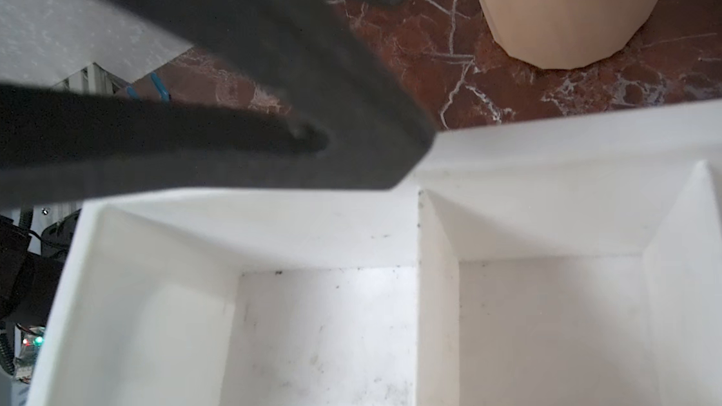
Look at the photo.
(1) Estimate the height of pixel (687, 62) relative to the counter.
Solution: 0.0 centimeters.
